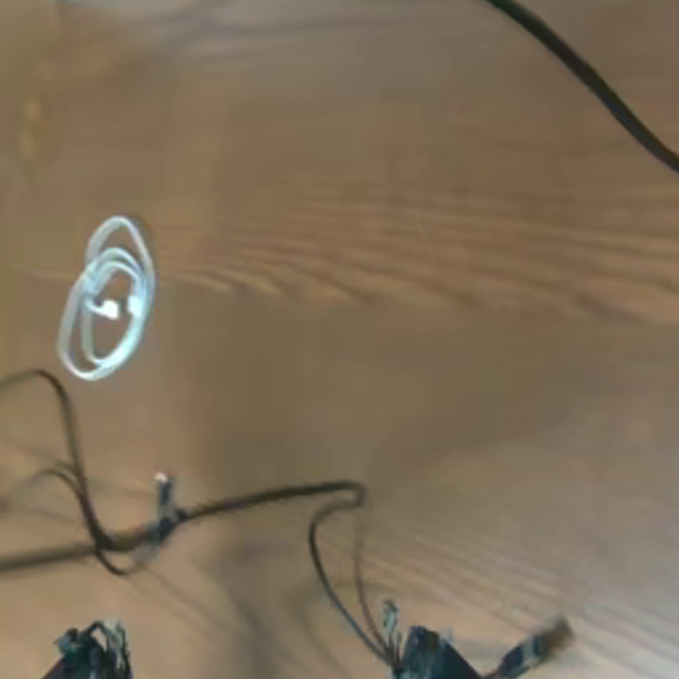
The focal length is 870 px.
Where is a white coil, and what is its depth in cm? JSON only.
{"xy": [113, 259], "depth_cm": 86.3}
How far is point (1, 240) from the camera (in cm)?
105.1
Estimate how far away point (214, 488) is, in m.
0.698
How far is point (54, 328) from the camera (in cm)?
93.9
